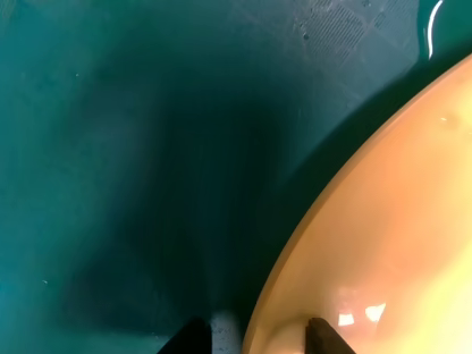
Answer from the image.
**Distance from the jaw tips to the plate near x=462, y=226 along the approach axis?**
Looks like 0.8 cm.

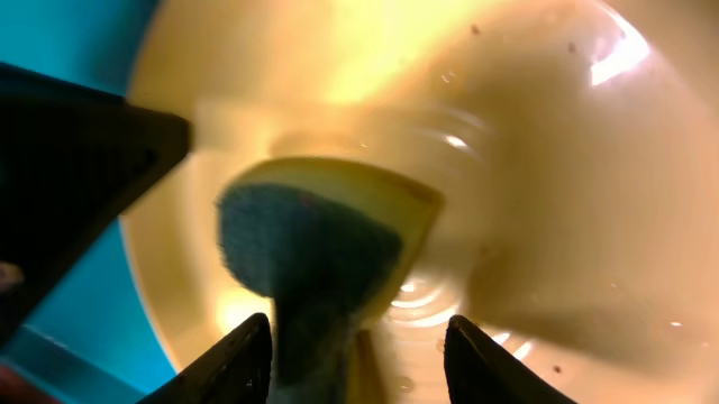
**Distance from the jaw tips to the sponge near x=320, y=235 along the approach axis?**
Looks like 1.1 cm.

